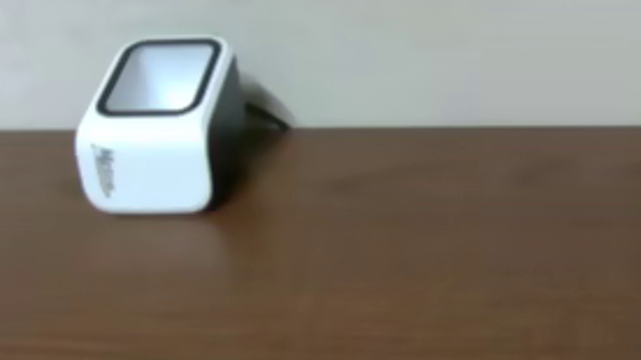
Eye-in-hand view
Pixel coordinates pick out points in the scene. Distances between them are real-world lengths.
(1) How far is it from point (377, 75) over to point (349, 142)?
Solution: About 5.8 centimetres
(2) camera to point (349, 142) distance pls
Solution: About 61.3 centimetres
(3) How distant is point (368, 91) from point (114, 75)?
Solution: About 18.6 centimetres
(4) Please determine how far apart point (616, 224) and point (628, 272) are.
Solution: About 5.6 centimetres
